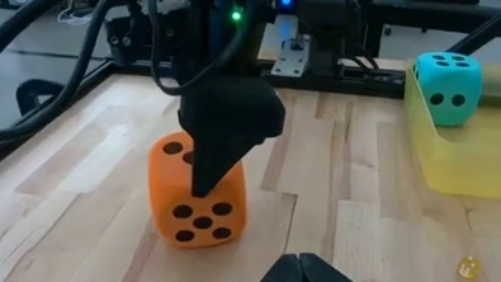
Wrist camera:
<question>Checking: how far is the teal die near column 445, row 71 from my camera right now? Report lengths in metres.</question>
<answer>0.526 m.</answer>
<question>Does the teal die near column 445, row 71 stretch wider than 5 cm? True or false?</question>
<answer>True.</answer>
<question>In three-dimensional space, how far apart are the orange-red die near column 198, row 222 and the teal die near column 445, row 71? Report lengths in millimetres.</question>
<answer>383 mm.</answer>
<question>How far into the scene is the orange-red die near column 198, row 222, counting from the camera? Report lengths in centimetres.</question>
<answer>35.8 cm.</answer>
